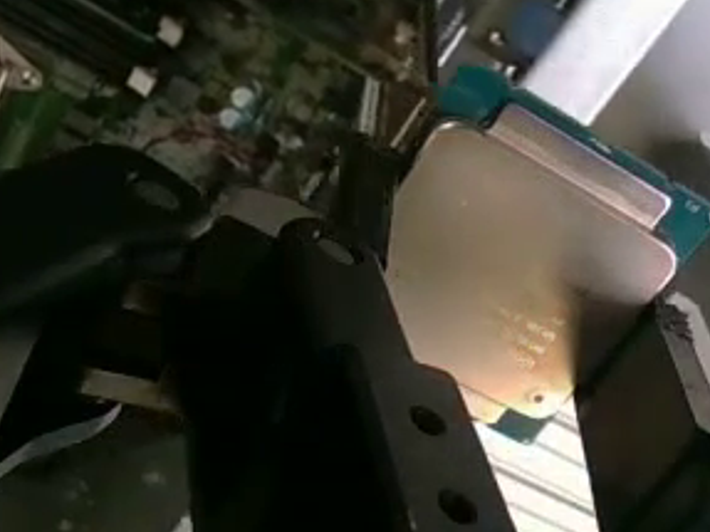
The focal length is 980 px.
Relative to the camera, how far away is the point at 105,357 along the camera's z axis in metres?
0.10

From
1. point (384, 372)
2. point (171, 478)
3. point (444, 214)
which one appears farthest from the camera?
point (171, 478)

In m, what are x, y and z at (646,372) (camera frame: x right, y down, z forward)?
(0.042, 0.015, 0.138)

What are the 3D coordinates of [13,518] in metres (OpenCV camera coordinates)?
(-0.122, 0.091, 0.365)

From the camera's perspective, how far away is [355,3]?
0.33 metres

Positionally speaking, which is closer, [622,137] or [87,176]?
[87,176]

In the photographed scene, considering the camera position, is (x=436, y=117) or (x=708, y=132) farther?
(x=708, y=132)

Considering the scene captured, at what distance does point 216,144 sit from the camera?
0.36m

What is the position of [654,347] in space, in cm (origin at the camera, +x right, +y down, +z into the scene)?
(4.4, 1.2, 13.9)

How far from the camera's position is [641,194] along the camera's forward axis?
5.28 inches

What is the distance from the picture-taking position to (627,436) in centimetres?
13.5

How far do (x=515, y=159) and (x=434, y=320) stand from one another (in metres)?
0.03

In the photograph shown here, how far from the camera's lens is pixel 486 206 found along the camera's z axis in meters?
0.14

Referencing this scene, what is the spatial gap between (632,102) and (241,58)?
0.14 meters

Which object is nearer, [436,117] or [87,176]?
[87,176]

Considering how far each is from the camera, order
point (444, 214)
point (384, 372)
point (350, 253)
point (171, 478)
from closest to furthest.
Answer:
point (384, 372) → point (350, 253) → point (444, 214) → point (171, 478)

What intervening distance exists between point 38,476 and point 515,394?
11.00 inches

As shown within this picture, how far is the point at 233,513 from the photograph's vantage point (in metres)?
0.10

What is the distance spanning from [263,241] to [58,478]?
0.977ft

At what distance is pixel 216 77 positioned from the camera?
1.156 ft

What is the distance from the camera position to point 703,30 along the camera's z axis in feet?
1.15

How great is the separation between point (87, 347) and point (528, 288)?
0.216ft

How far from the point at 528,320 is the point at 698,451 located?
1.35 inches
